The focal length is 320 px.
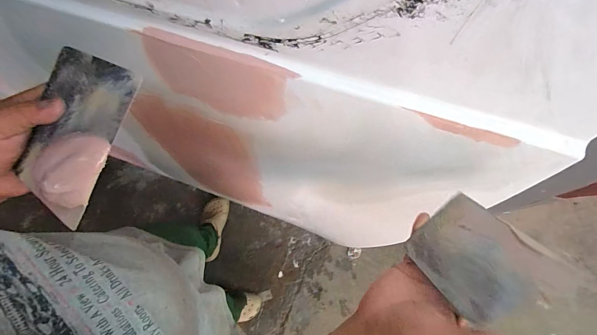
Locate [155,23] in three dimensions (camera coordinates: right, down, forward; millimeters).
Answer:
(-166, -168, 369)

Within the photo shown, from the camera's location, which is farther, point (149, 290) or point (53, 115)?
point (149, 290)

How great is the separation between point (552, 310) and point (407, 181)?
137.8cm

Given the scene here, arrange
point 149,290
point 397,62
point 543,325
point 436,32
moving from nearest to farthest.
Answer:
point 436,32, point 397,62, point 149,290, point 543,325

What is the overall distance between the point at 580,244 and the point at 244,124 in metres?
1.675

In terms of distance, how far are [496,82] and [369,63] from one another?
11.4cm

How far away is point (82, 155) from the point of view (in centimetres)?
26.3

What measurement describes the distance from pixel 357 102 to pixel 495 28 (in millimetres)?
141

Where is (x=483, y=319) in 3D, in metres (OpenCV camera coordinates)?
(0.158, 0.130, 0.270)

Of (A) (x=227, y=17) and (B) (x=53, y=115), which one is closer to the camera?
(B) (x=53, y=115)

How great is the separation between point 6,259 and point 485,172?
1.664 feet

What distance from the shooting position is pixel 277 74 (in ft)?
1.172

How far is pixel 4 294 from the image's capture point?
0.275 meters

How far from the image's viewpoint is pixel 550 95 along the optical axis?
277 mm

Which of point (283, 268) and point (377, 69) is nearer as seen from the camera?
point (377, 69)

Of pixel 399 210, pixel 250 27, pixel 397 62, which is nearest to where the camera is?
pixel 397 62

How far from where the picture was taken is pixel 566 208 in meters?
1.457

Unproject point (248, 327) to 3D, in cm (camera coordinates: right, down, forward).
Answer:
(-21.4, 68.0, 135.0)

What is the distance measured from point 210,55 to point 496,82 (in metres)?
0.296

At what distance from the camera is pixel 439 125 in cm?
33.3

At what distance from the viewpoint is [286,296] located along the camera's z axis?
4.547ft

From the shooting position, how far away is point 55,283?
320mm

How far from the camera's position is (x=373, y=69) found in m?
0.315
